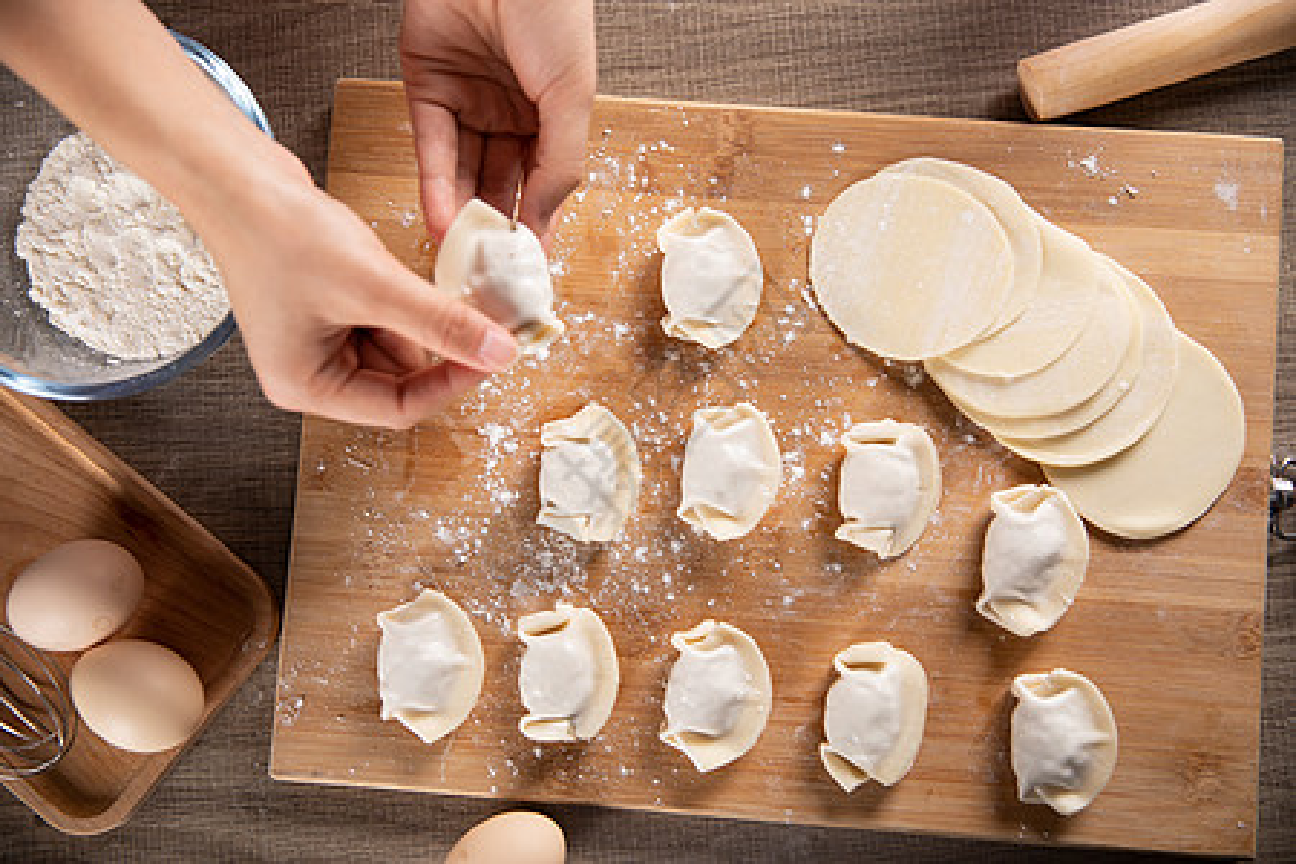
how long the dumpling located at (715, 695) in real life 2.5 in
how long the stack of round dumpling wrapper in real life 8.4 in
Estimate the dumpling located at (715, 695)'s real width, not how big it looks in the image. 1.8 in
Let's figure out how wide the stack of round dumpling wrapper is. 3.5 in
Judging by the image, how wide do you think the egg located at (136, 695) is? 1.8 in
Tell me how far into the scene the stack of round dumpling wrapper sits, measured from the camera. 25.1 in
